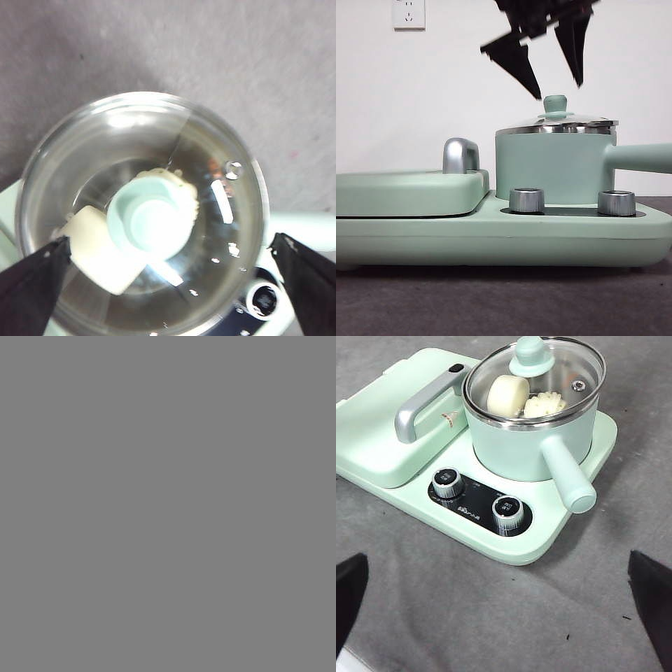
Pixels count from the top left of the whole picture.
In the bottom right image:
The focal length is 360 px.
**Sideways distance, fingertips to the smooth roll @ (507, 395) (meters)? Round it.**
0.01 meters right

**Approach-axis distance from fingertips to the smooth roll @ (507, 395), please. Give it in meters. Round it.**
0.34 meters

**Fingertips: closer than 0.2 meters to the ridged bun @ (544, 405)? Return a boolean.**
False

